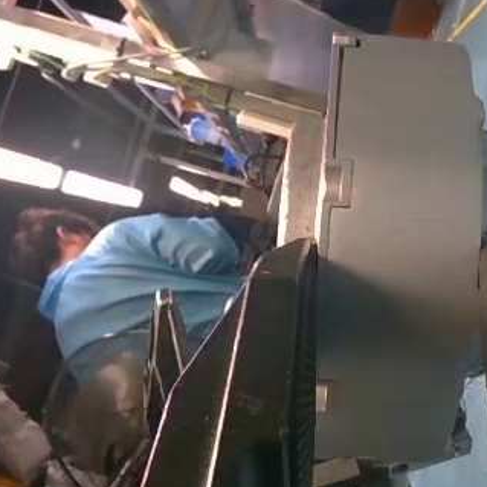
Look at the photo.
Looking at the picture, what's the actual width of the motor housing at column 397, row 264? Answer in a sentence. From the image, the width of the motor housing at column 397, row 264 is estimated at 1.0 in.
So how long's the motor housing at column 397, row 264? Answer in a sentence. The maximum extent of the motor housing at column 397, row 264 is roughly 3.0 in.
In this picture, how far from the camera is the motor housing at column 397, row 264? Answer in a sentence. The range from the camera to the motor housing at column 397, row 264 is 3.7 in.
